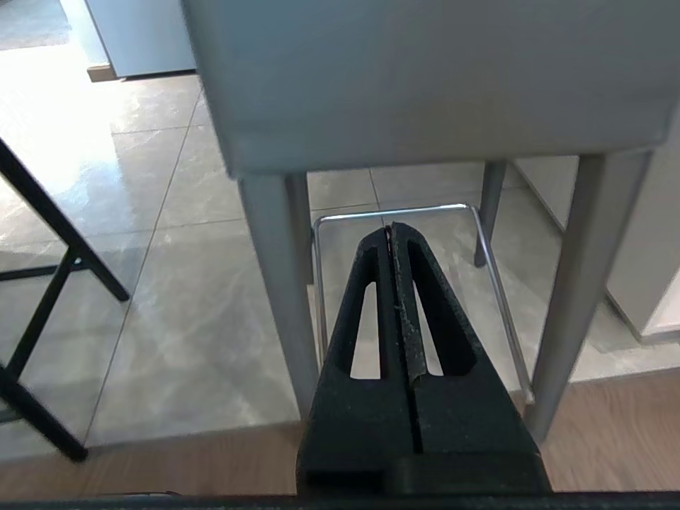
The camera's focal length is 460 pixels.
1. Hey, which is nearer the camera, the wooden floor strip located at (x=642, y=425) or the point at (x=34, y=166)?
the wooden floor strip located at (x=642, y=425)
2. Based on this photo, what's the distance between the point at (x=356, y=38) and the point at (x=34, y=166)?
158.4 cm
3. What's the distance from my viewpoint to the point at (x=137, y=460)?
75.5 cm
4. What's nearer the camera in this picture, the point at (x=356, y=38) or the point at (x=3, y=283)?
the point at (x=356, y=38)
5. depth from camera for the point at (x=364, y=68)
33.0 cm
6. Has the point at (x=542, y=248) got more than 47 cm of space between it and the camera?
yep
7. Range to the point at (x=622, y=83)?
34.0 cm
